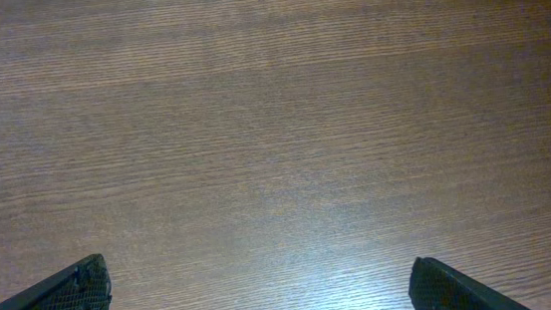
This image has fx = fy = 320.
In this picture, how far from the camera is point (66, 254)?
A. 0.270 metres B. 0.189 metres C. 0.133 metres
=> A.
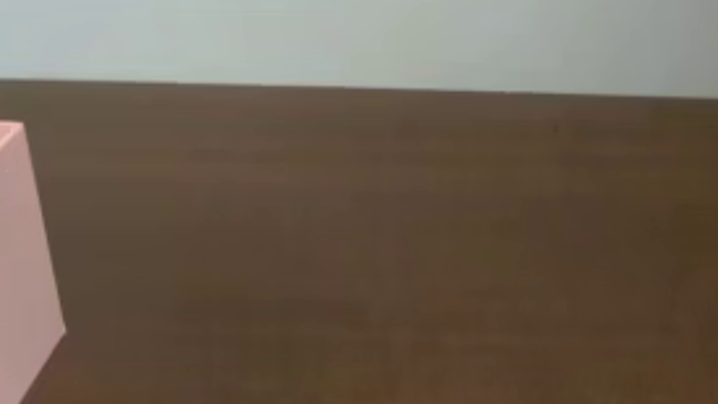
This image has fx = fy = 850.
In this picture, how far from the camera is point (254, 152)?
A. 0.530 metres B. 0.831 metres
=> A.
